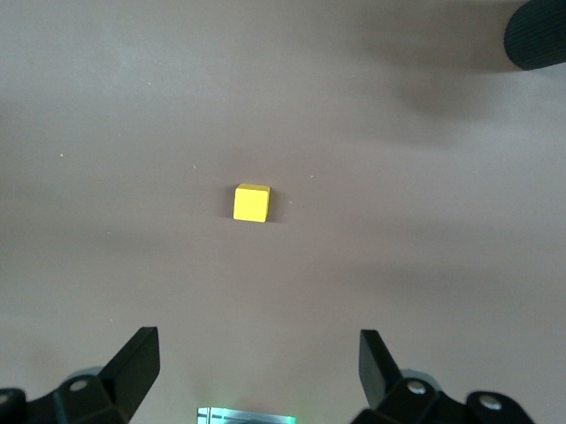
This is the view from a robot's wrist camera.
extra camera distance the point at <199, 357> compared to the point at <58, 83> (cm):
11.8
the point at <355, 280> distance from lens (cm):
60.4
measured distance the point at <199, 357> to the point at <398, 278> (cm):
39.9
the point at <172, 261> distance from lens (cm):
60.2
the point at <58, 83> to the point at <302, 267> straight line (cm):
49.1
